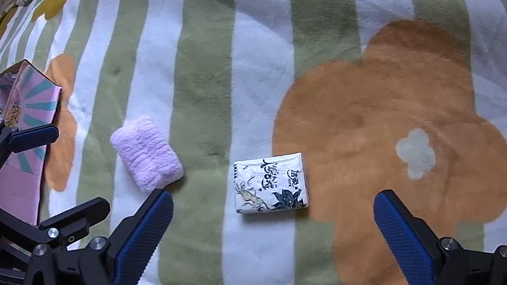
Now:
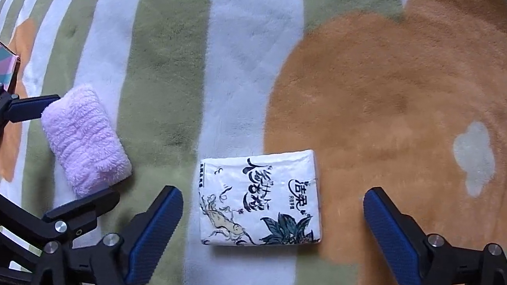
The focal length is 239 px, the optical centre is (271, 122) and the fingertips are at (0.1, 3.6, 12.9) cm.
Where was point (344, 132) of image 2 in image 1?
[322, 141]
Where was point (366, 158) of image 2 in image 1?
[336, 157]
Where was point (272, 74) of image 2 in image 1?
[275, 107]
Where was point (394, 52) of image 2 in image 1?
[355, 87]
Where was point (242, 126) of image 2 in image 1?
[258, 141]
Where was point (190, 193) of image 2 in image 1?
[226, 184]
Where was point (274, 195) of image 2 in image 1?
[279, 179]
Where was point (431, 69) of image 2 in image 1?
[381, 95]
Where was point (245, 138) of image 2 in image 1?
[260, 148]
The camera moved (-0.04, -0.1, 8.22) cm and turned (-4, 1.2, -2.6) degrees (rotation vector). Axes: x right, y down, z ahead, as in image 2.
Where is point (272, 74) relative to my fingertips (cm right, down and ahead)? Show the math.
Same point in image 1: (275, 107)
Lens distortion: too large to triangulate
Depth by eye ≈ 13.6 cm
Right of the camera = (x - centre x) × depth / focal length = (272 - 271) × 13.6 / 239 = 0.1 cm
Down from the camera = (y - centre y) × depth / focal length = (74 - 122) × 13.6 / 239 = -2.7 cm
From the fingertips = (right, down, depth) - fingertips = (0.1, -2.7, 13.6) - (0.1, 3.6, 12.9) = (0.0, -6.3, 0.7) cm
Would closing now pinch that exact spot? no
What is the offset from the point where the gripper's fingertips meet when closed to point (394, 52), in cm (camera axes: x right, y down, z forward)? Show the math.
Same point in image 1: (355, 87)
Lens distortion: too large to triangulate
Depth by eye ≈ 12.5 cm
Right of the camera ≈ 7.4 cm
Down from the camera ≈ -4.2 cm
From the fingertips = (right, down, depth) - fingertips = (7.4, -4.2, 12.5) - (0.1, 3.6, 12.9) = (7.3, -7.8, -0.4) cm
Would closing now pinch that exact spot? no
